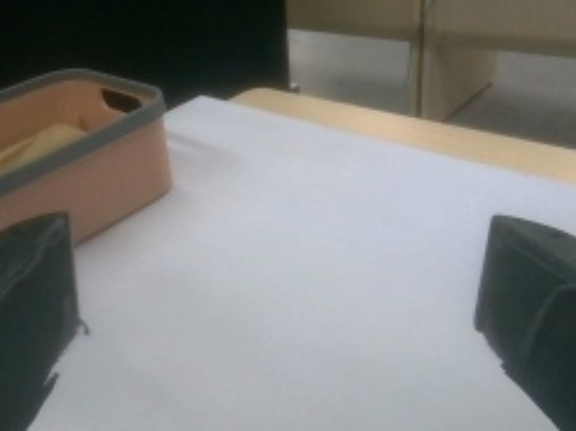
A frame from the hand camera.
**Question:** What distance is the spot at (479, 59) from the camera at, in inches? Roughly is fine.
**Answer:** 84 in

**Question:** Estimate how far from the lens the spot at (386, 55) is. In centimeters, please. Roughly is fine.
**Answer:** 272 cm

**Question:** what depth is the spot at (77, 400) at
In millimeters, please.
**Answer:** 296 mm

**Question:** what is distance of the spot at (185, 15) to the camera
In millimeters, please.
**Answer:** 1281 mm

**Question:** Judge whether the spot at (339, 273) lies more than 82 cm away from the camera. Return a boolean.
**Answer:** False

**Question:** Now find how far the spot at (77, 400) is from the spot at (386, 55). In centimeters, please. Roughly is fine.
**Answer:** 265 cm

